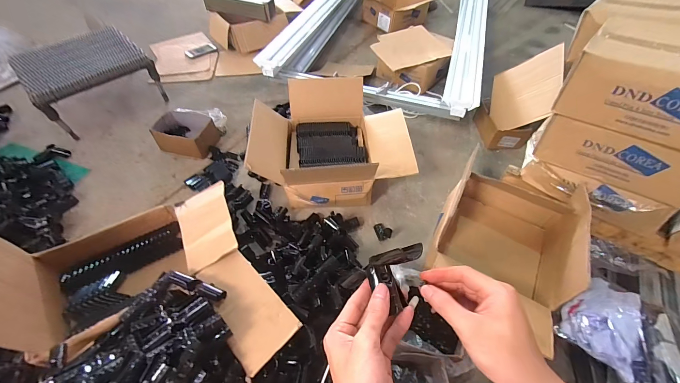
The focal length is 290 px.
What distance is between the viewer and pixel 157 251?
85.7 cm

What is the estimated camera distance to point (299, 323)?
0.636m

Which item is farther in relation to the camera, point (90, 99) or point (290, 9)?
point (290, 9)

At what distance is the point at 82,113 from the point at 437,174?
1.500 m

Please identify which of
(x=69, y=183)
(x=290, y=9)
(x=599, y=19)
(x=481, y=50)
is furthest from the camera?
(x=290, y=9)

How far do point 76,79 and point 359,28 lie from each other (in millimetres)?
1376

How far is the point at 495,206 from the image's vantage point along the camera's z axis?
92.3cm

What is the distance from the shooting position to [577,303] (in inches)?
27.79

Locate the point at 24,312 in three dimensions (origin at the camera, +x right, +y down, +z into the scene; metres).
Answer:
(-0.652, 0.251, 0.606)

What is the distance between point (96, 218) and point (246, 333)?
719mm

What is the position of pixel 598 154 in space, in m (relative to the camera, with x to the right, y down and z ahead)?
(0.584, -0.083, 0.663)

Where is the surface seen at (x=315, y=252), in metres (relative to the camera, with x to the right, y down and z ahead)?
(-0.066, 0.163, 0.779)

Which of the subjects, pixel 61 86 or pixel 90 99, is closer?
pixel 61 86

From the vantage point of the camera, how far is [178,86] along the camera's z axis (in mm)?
1385

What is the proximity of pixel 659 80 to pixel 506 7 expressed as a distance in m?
1.800

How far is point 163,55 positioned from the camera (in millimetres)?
1524

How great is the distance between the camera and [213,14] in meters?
1.552

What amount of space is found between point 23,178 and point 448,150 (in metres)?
1.472

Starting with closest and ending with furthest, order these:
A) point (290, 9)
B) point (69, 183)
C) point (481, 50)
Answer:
1. point (69, 183)
2. point (481, 50)
3. point (290, 9)

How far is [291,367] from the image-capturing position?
62.8 cm

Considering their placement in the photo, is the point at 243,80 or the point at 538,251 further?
the point at 243,80

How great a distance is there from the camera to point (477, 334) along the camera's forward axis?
0.283 metres

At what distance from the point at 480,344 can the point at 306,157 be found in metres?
0.793
